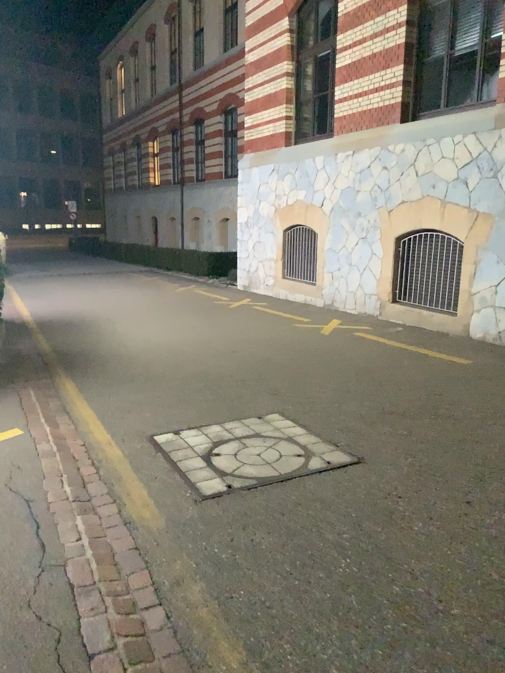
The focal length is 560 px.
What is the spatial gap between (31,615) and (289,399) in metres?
2.88

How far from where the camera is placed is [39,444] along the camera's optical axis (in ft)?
12.6

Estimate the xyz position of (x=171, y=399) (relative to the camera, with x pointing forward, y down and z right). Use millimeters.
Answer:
(4773, 599, -683)

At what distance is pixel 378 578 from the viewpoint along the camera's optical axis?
2414 mm

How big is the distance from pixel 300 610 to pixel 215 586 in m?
0.37

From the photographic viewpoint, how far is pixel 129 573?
2.44 metres

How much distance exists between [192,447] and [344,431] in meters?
1.11

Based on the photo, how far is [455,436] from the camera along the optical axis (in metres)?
3.97

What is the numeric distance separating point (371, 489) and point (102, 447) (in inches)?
72.2

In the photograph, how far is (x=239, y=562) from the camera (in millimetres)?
2539

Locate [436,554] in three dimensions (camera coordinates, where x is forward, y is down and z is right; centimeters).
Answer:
(257, 103, 85)

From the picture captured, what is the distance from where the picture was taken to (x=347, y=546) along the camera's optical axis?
2.65m

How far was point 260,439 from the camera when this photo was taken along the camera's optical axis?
3.94m

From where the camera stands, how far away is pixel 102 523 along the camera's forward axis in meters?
2.84

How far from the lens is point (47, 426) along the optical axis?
13.8 feet

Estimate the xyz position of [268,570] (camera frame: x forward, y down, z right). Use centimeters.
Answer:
(248, 106, 7)

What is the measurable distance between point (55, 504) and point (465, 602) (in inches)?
81.0
